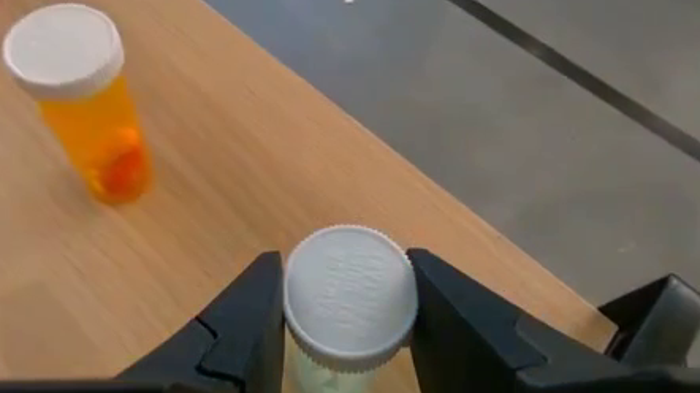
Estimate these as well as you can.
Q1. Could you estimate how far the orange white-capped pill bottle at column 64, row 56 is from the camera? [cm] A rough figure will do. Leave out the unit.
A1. 12

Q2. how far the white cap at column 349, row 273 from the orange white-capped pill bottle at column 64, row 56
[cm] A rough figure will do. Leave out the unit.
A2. 9

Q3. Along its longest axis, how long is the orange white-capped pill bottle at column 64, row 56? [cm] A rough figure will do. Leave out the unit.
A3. 6

